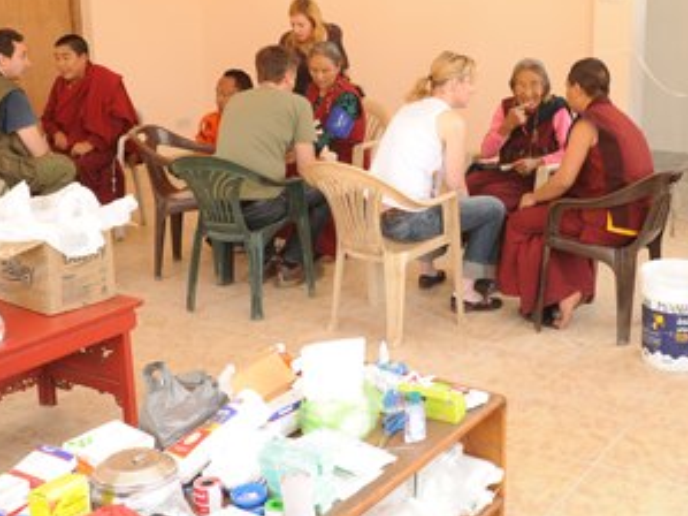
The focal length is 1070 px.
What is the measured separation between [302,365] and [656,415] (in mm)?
1550

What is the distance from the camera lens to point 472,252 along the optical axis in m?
4.48

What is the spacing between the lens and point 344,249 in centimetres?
428

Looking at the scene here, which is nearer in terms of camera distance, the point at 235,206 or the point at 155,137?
the point at 235,206

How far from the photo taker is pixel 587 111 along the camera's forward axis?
13.1ft

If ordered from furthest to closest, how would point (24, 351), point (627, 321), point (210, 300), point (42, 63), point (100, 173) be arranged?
1. point (42, 63)
2. point (100, 173)
3. point (210, 300)
4. point (627, 321)
5. point (24, 351)

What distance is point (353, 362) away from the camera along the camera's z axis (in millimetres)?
2366

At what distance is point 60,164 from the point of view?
5306 millimetres

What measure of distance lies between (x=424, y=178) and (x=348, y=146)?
119 centimetres

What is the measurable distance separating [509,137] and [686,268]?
4.11 ft

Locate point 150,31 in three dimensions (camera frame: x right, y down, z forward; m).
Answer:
(-1.35, -1.59, 7.63)

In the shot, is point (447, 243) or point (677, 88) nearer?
point (447, 243)

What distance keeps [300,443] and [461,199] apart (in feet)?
7.75

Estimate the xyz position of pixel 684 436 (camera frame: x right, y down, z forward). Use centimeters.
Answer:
(107, 56, 329)

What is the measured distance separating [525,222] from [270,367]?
199 cm

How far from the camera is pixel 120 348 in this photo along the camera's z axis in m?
3.37

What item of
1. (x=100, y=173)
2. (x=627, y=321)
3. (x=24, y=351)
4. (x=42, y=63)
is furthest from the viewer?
(x=42, y=63)

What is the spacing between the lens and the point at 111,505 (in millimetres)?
1929

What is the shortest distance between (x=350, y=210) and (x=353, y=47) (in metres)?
3.33

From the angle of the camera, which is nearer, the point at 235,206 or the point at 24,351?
the point at 24,351

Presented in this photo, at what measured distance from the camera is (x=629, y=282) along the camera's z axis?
405 cm

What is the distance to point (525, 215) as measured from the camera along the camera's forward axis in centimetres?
427

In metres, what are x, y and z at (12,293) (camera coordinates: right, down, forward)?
(-1.00, 0.11, 3.31)
